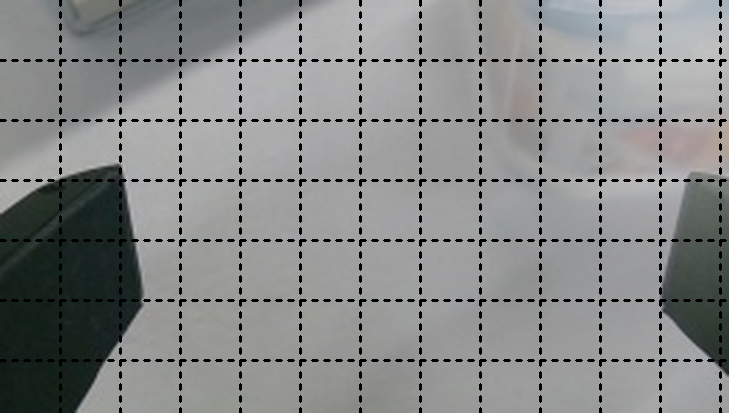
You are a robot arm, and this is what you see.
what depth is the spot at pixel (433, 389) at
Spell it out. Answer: Fifteen centimetres
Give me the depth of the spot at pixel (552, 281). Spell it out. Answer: Sixteen centimetres
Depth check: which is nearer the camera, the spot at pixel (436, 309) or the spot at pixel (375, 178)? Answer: The spot at pixel (436, 309)
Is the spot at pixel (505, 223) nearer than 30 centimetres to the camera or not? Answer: Yep
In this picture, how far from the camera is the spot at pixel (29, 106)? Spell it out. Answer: Twenty-one centimetres
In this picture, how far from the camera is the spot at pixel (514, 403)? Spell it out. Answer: Fifteen centimetres
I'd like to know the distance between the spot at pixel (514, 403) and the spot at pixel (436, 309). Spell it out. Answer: Three centimetres
